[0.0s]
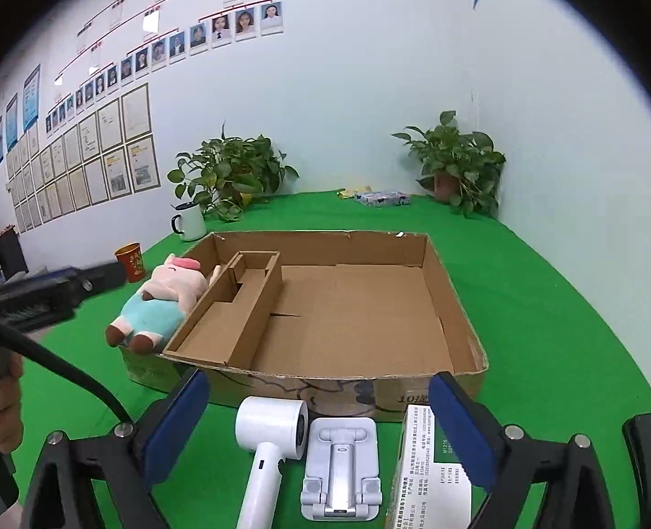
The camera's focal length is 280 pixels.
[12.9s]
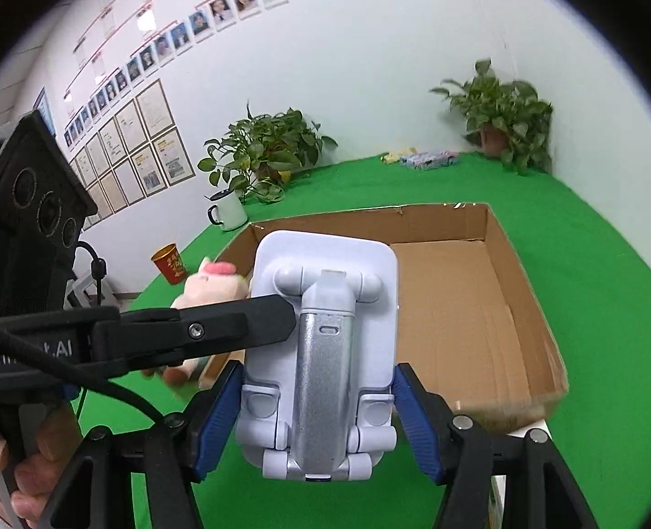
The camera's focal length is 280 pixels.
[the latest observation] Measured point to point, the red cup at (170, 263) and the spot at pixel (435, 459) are 65.3 centimetres apart.
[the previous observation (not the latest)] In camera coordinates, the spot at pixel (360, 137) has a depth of 114.9 centimetres.
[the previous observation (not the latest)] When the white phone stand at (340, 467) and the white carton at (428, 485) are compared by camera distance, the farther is the white phone stand.
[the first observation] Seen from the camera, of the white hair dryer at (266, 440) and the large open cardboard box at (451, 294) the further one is the large open cardboard box.
